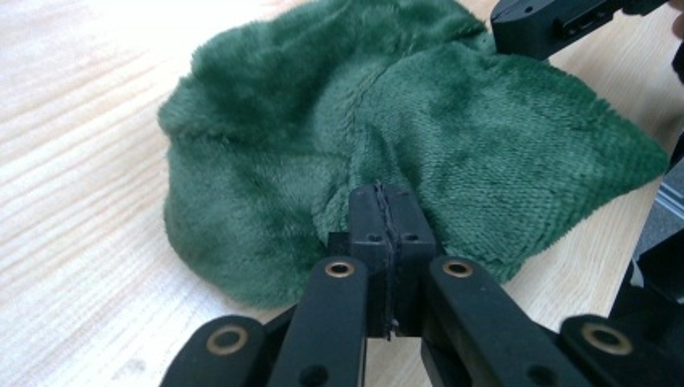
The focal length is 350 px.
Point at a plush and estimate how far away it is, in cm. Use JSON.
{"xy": [339, 137], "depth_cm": 11.8}
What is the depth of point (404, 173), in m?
0.109
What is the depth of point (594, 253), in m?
0.176
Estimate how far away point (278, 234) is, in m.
0.104
